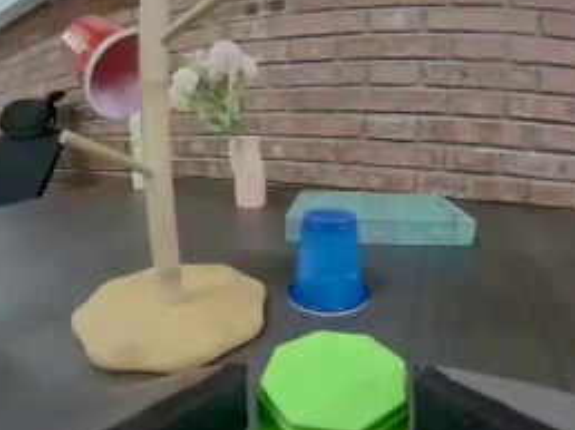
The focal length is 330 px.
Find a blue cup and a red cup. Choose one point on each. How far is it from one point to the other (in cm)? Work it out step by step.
Blue cup: pixel (328, 284), depth: about 27.0 cm
Red cup: pixel (101, 50), depth: about 19.5 cm
Gap across the image: about 23.4 cm
Depth gap = 27.0 - 19.5 = 7.5 cm
Total distance = sqrt(gap across the image^2 + depth gap^2) = sqrt(23.4^2 + 7.5^2) = 24.6 cm
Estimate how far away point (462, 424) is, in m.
0.068
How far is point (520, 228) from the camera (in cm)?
49.9
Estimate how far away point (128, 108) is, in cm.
25.1
